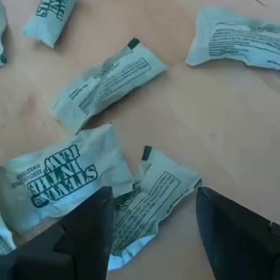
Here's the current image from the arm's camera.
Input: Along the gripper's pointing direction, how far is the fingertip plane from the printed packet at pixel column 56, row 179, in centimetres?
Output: 0.5 cm
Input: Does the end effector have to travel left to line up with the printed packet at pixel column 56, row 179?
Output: Yep
